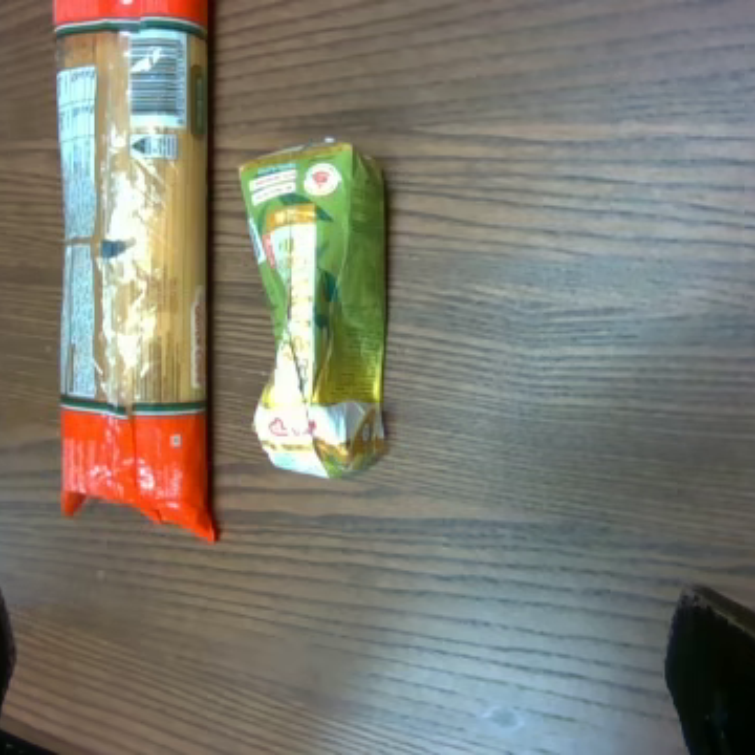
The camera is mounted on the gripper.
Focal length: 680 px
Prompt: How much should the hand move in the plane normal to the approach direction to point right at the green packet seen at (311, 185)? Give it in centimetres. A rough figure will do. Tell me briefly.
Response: Move the gripper 1cm to the left and 3cm up.

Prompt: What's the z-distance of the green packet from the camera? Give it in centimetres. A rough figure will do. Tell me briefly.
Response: I'd estimate 27cm.

